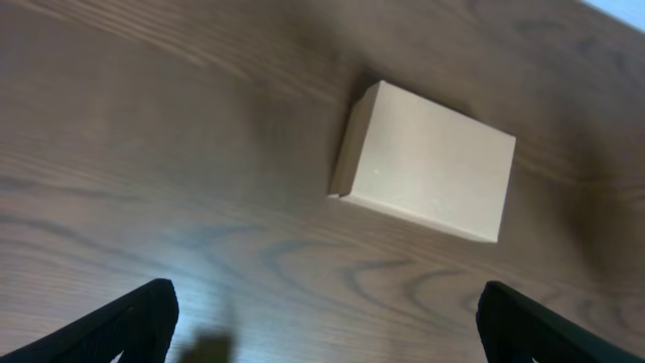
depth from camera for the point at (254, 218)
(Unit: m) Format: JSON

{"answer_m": 0.416}

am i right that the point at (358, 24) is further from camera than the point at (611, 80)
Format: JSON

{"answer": false}

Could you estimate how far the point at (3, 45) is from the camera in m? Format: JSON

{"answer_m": 0.357}

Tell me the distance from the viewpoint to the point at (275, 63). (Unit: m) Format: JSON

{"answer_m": 0.436}

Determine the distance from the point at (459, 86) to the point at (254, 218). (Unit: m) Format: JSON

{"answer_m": 0.370}

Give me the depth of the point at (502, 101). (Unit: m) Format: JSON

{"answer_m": 0.532}

